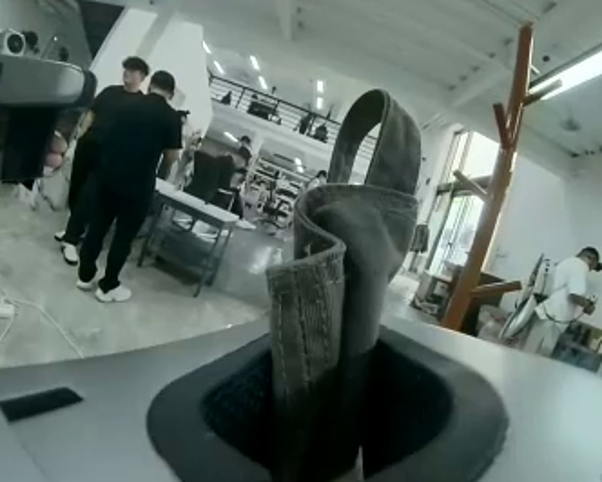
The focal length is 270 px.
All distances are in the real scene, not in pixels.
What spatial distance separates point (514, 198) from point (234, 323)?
4407mm

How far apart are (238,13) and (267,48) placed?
54.3 centimetres

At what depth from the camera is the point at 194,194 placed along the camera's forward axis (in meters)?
3.259

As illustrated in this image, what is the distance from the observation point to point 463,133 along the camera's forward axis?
18.790 feet

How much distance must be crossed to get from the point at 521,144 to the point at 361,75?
2123mm

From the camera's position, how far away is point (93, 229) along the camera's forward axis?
5.911 ft

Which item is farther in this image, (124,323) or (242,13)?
(242,13)

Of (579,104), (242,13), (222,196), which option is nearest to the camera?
(579,104)

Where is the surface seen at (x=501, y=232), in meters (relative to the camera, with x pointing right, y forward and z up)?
(3.243, 3.814, -0.005)

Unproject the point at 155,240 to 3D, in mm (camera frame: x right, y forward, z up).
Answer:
(-1586, 2869, -38)

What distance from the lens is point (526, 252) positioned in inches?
124.61

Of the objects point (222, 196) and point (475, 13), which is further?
point (222, 196)

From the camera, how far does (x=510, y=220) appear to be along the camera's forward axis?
364.8 cm

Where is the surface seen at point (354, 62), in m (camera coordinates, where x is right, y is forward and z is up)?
(0.554, 2.470, 1.901)

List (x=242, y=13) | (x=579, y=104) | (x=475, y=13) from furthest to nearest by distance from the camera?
(x=242, y=13) → (x=579, y=104) → (x=475, y=13)

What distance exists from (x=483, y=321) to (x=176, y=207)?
3.593 metres

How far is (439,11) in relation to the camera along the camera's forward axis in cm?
142.7

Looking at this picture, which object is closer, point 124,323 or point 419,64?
point 124,323

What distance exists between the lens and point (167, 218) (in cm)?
295.1

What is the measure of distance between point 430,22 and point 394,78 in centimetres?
88.6

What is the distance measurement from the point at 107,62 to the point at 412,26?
12.009 ft

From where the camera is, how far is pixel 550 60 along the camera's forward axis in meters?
1.298

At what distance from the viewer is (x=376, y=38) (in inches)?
82.51
